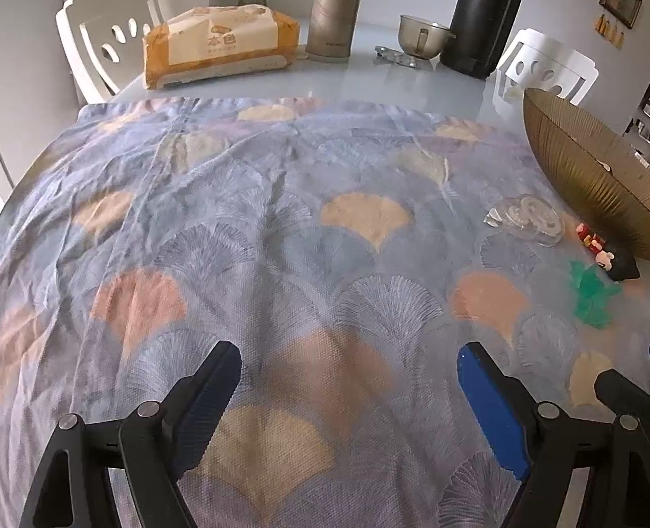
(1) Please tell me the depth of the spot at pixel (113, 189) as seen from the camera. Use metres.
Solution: 0.178 metres from the camera.
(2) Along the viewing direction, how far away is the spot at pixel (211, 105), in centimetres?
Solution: 26.0 centimetres.
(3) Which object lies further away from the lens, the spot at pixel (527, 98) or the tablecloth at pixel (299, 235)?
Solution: The spot at pixel (527, 98), I'd say.
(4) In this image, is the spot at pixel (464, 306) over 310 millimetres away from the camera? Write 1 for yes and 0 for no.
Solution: 0
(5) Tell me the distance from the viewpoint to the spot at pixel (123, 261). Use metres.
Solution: I'd estimate 0.146 metres.
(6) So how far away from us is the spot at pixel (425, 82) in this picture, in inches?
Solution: It's 15.4 inches away.
